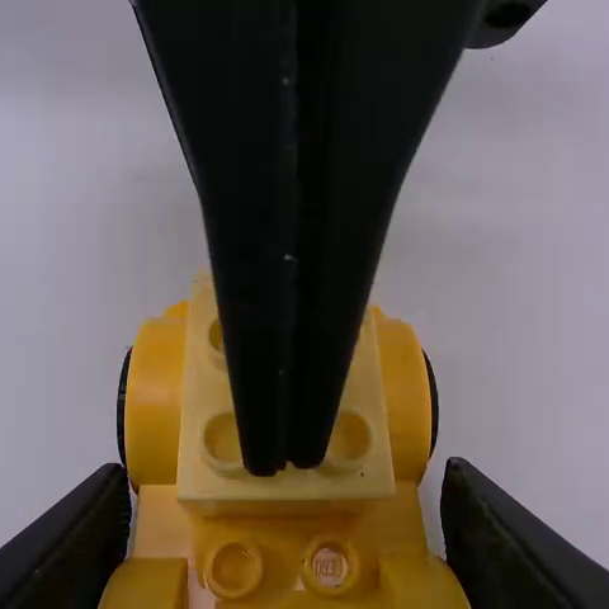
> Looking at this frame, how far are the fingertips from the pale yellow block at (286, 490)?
25 mm.
